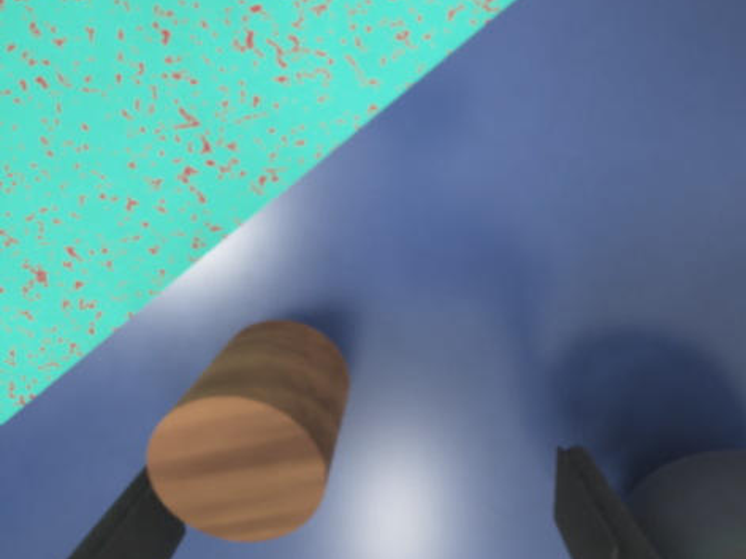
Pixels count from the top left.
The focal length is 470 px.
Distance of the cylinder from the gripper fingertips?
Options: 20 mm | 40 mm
40 mm
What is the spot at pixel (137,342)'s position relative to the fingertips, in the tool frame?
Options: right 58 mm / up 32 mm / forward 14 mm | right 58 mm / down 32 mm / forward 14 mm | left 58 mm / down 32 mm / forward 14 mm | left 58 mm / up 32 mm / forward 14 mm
left 58 mm / up 32 mm / forward 14 mm
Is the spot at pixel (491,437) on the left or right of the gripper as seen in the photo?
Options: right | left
right
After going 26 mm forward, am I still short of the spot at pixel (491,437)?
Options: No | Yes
No
